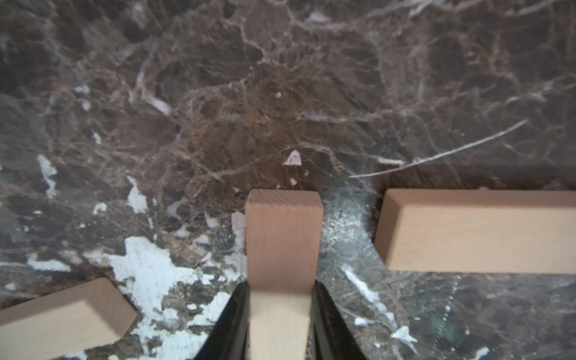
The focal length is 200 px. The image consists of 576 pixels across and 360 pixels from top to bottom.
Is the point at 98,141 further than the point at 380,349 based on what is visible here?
No

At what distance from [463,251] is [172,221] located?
0.404 ft

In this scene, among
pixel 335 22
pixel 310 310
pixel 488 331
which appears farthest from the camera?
pixel 488 331

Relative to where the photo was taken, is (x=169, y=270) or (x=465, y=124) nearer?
(x=465, y=124)

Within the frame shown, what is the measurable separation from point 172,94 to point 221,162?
2.8cm

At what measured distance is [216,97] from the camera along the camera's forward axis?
0.240 ft

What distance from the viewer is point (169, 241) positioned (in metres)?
0.10

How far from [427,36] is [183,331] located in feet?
0.58

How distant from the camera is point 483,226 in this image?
0.07 m

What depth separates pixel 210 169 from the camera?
0.274 ft

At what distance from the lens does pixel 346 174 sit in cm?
8.3

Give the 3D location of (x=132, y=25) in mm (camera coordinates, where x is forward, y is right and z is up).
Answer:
(66, -49, 47)

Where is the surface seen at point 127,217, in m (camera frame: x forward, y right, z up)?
(0.093, -0.071, -0.016)

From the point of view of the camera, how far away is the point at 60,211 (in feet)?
0.30

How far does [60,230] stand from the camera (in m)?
0.10

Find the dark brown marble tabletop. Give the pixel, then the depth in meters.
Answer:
(280, 78), 0.071 meters

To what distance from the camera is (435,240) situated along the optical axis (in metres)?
0.08

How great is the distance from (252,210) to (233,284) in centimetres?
5.4
